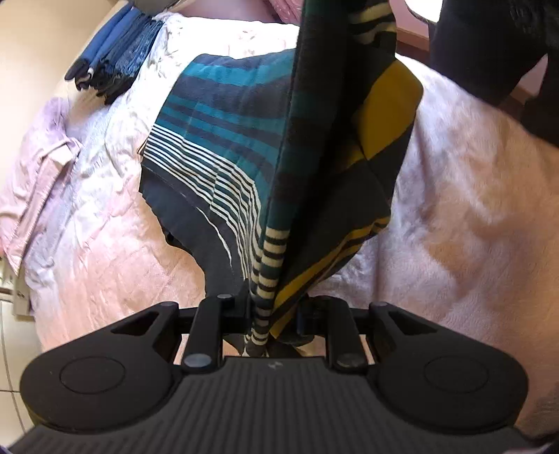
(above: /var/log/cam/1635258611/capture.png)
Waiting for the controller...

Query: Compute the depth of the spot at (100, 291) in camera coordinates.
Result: around 51.9 centimetres
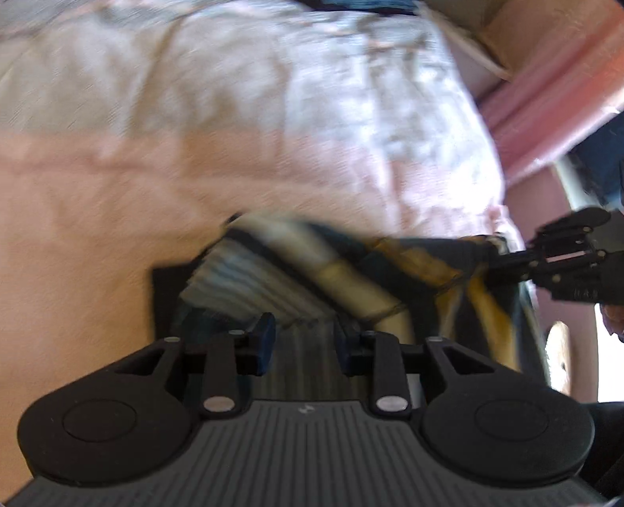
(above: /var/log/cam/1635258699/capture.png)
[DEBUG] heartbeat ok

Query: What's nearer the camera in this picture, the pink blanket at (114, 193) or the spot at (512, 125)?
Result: the pink blanket at (114, 193)
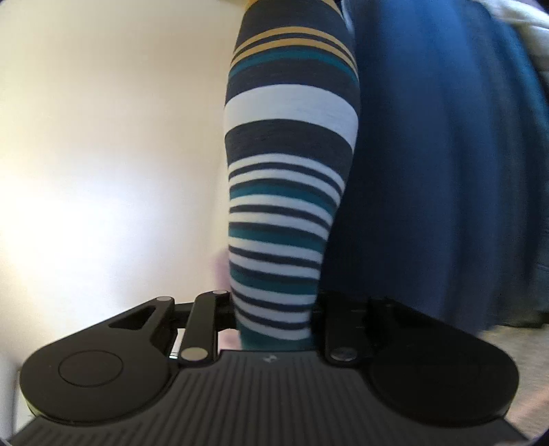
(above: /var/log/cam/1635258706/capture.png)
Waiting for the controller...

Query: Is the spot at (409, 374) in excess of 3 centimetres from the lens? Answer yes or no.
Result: yes
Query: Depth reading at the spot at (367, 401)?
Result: around 4.6 centimetres
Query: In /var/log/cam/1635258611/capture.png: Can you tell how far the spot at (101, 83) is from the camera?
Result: around 64.3 centimetres
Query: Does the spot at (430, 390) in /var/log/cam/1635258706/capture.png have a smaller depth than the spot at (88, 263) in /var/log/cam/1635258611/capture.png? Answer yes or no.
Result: yes
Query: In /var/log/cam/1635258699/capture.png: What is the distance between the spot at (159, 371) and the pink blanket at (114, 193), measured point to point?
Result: around 19.9 centimetres
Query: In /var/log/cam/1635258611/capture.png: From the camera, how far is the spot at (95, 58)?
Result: around 55.3 centimetres
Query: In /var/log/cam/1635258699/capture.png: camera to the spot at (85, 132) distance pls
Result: around 20.5 centimetres
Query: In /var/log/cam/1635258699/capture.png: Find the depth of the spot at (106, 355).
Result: around 16.7 centimetres
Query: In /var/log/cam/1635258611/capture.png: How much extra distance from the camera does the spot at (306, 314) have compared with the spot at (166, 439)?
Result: around 6.3 centimetres
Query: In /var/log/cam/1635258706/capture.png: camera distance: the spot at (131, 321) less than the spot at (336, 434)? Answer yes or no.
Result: no
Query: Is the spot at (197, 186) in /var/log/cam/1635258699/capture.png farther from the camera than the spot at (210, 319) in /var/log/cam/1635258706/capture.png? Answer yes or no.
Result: yes
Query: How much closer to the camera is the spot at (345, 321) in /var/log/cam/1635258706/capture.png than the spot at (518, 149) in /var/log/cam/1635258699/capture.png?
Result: 62.0 centimetres
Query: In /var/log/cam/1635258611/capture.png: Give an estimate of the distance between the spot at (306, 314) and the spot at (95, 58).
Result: around 100.1 centimetres
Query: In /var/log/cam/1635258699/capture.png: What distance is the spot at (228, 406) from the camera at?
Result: around 6.1 centimetres
